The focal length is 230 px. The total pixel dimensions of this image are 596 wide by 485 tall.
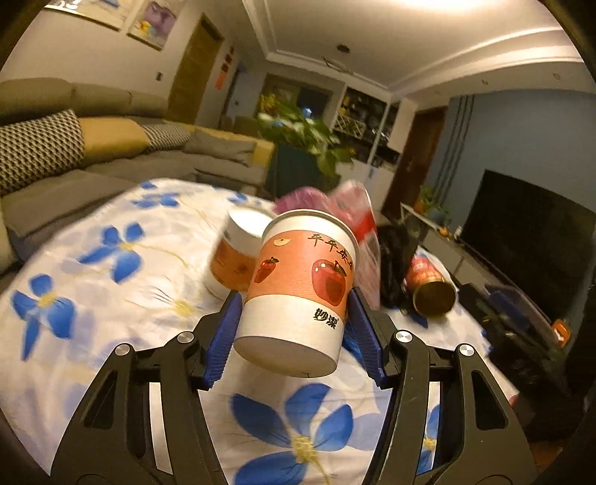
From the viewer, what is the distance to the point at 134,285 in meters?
0.17

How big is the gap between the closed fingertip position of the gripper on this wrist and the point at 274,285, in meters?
0.04

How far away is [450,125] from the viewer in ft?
8.25

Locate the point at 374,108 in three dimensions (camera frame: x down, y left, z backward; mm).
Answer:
(-2914, -1781, -4295)

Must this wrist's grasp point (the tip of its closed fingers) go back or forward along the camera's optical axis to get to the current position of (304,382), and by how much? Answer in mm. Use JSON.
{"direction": "forward", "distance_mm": 27}

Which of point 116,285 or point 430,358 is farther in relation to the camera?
point 116,285

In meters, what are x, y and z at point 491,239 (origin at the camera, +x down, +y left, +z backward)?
(0.007, -1.810, -1.525)

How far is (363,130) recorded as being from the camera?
4.51 meters

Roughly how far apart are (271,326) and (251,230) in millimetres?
110

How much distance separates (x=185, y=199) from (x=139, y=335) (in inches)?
11.39

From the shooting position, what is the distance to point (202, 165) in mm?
1521

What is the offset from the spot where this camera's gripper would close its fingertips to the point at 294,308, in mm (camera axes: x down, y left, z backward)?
(-6, 0, 39)

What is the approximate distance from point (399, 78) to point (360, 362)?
15.386 ft

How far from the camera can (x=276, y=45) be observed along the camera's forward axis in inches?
130.34

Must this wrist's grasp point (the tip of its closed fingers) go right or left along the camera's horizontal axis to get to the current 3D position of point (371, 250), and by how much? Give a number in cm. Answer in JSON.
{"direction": "right", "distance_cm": 6.7}

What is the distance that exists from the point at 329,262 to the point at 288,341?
0.05 m

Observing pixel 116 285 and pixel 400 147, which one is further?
pixel 400 147

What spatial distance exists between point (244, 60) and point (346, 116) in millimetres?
2577

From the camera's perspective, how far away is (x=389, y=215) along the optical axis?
410.1cm

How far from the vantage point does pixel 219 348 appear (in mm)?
74

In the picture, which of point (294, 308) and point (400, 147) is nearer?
point (294, 308)

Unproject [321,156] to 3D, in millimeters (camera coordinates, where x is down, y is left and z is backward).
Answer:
(-201, -63, -530)

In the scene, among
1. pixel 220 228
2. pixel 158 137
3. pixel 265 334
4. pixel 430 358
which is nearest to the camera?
pixel 430 358

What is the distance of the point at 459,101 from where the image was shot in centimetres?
227.4

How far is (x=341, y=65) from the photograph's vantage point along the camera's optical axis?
2.83m

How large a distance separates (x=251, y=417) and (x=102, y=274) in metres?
0.18

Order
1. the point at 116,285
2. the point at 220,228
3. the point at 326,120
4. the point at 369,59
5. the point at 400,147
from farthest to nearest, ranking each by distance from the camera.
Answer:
the point at 326,120 > the point at 400,147 > the point at 369,59 > the point at 220,228 > the point at 116,285
